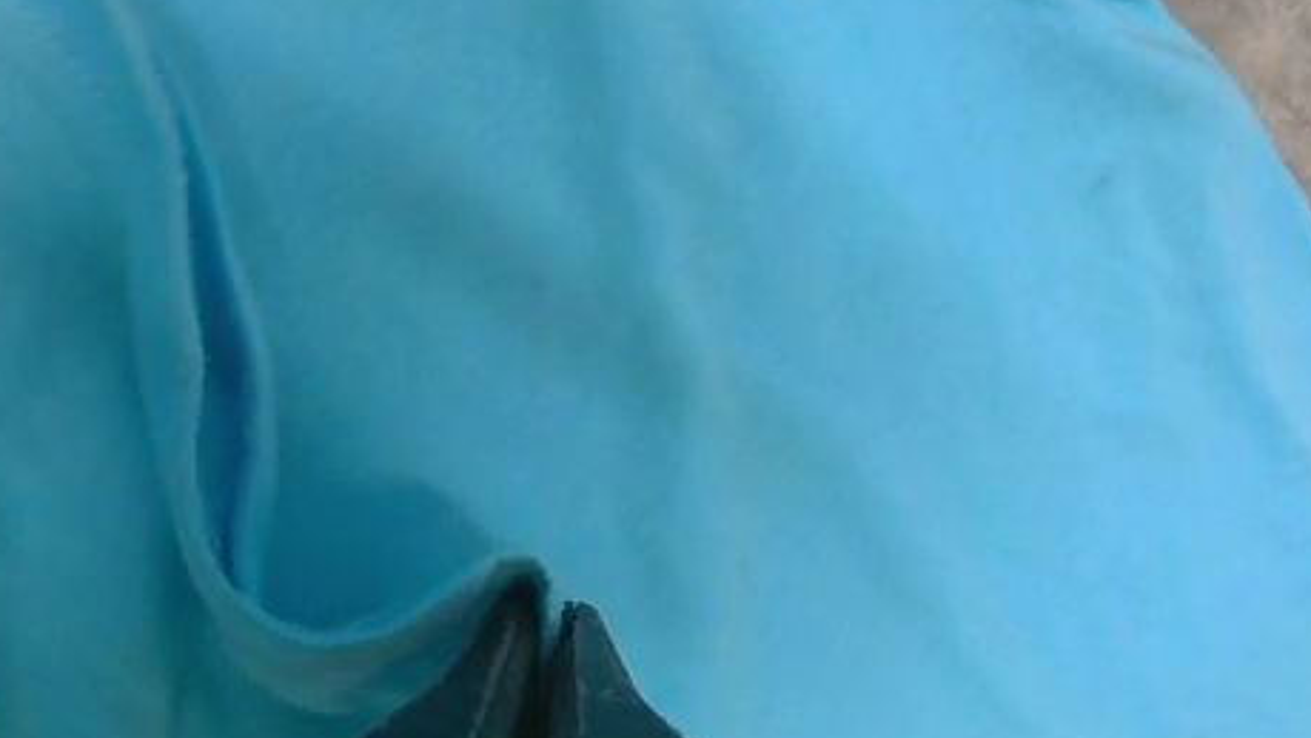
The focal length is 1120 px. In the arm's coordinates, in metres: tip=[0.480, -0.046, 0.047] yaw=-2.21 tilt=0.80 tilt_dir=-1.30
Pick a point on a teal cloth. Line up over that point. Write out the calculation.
Teal cloth: pixel (371, 642)
Where the gripper would land: (455, 559)
Error right in the image ≈ -0.017 m
Error up in the image ≈ -0.007 m
Image right, in the arm's axes = (cos(yaw), sin(yaw)) = (cos(-2.21), sin(-2.21)) = (-0.597, -0.803)
Image up, in the arm's axes = (-sin(yaw), cos(yaw)) = (0.803, -0.597)
Move = error right * image right + error up * image up = -0.017 * (-0.597, -0.803) + (-0.007) * (0.803, -0.597) = (0.005, 0.018) m
Target = tip + move = (0.480, -0.046) + (0.005, 0.018) = (0.485, -0.028) m
Distance to move = sqrt(0.005^2 + 0.018^2) = 0.019 m
Lined up already (within 0.02 m)? 0.019 < 0.02, so yes
